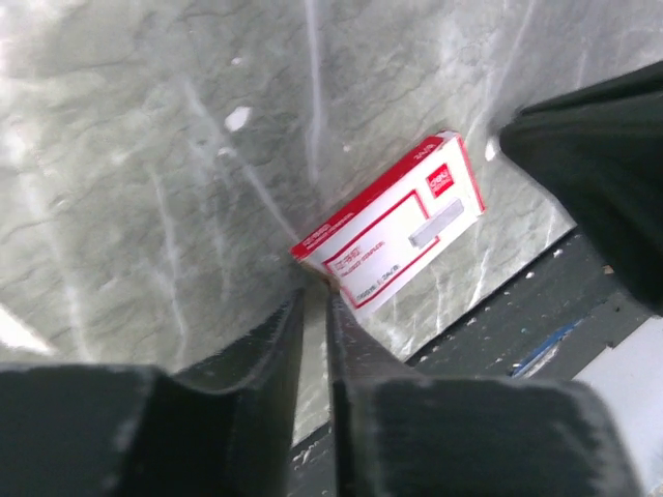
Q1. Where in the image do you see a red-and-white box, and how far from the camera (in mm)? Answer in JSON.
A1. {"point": [399, 223], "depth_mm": 145}

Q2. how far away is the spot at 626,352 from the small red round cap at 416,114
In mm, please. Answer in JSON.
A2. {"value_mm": null}

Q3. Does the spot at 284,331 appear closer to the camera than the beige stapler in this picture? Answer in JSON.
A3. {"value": null}

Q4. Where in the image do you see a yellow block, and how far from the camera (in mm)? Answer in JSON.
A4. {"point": null, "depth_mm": null}

